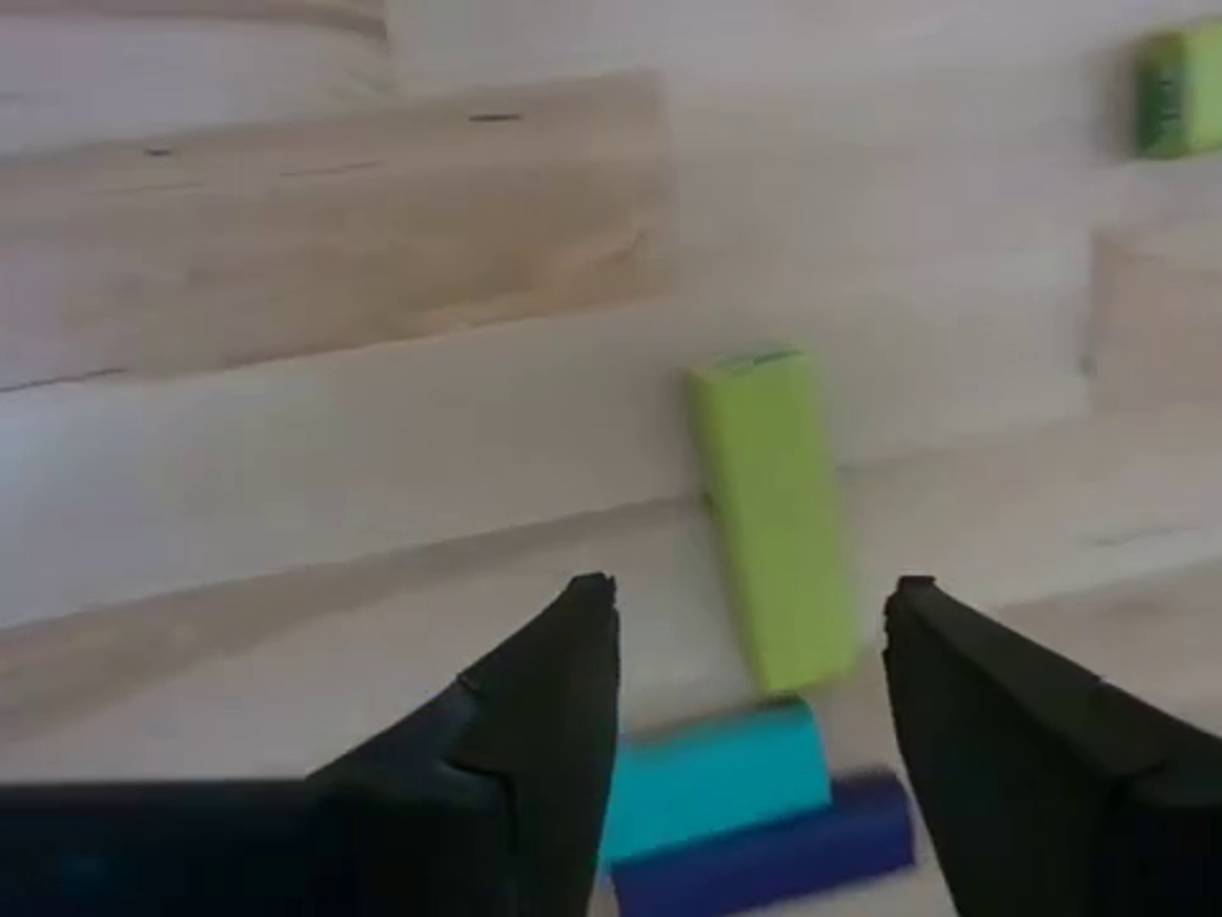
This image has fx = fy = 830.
**Question:** Estimate the distance that separates the yellow-green block at 754,393 and the dark purple block at 793,857.
A. 11.9 centimeters
B. 7.2 centimeters
**Answer:** A.

**Question:** Quick one: is the yellow-green block at 754,393 under 4.1 centimeters wide?
A. No
B. Yes
**Answer:** B.

**Question:** Tell me which of the yellow-green block at 754,393 and the dark purple block at 793,857 sits nearer to the lens.
A. the yellow-green block
B. the dark purple block
**Answer:** A.

